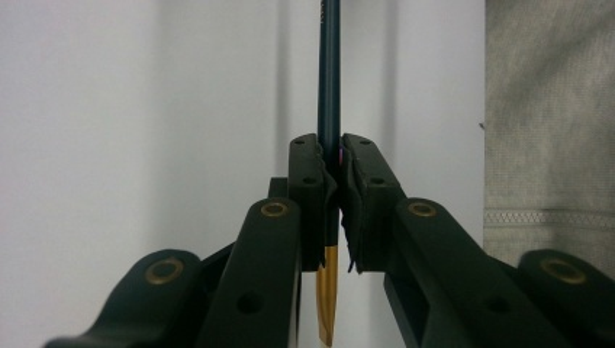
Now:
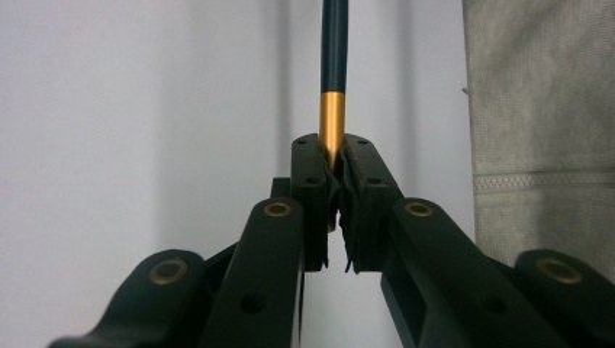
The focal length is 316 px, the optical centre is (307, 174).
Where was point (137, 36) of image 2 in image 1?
[138, 42]
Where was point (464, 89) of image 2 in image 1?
[481, 123]
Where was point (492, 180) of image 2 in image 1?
[502, 214]
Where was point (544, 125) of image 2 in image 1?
[560, 162]
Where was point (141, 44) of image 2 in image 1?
[143, 51]
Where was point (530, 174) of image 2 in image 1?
[541, 211]
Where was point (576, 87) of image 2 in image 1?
[597, 127]
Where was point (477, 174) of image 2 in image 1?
[487, 207]
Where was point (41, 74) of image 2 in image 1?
[32, 76]
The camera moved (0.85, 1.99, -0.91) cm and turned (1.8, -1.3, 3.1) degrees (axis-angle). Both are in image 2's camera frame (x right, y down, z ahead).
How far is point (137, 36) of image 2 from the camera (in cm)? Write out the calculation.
In image 1: (138, 42)
Lens distortion: small
Without the rotation = (138, 42) rotated by (-1.8, 1.3, -3.1) degrees = (143, 64)
Shift in y = 64 - 36 = 28 px
Pixels from centre = 64 - 174 = -110 px
Depth = (focal length × move down - pixels from centre × move ahead) / shift = (316 × 1.99 - (-110) × (-0.91)) / 28 = (628.84 - 100.1) / 28 = 528.74 / 28 = 18.9 cm
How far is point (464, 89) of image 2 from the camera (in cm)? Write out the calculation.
In image 1: (481, 123)
Lens distortion: small
Without the rotation = (481, 123) rotated by (-1.8, 1.3, -3.1) degrees = (487, 123)
Shift in y = 123 - 89 = 34 px
Pixels from centre = 123 - 174 = -51 px
Depth = (focal length × move down - pixels from centre × move ahead) / shift = (316 × 1.99 - (-51) × (-0.91)) / 34 = (628.84 - 46.41) / 34 = 582.43 / 34 = 17.1 cm
